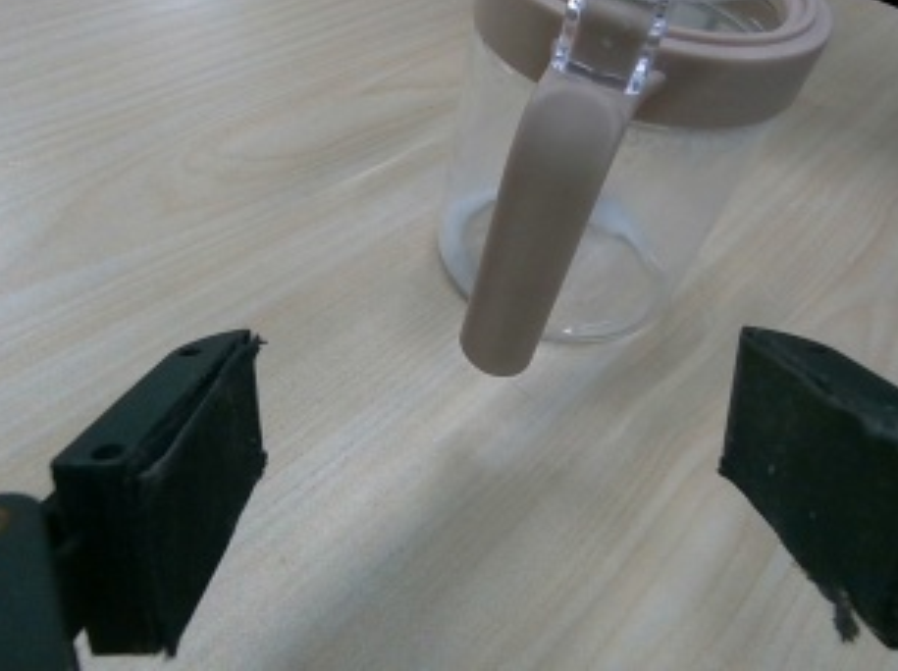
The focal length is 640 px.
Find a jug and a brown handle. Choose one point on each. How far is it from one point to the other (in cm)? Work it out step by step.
Jug: at (655, 36), depth ≈ 10.4 cm
Brown handle: at (572, 128), depth ≈ 10.8 cm
Gap in the image plane ≈ 1.9 cm
Depth gap = 10.8 − 10.4 = 0.4 cm
Straight-line distance = √(gap in the image plane² + depth gap²) = √(1.9² + 0.4²) = 1.9 cm
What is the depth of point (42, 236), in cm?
18.8
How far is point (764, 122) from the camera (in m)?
0.135
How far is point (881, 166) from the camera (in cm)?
28.3
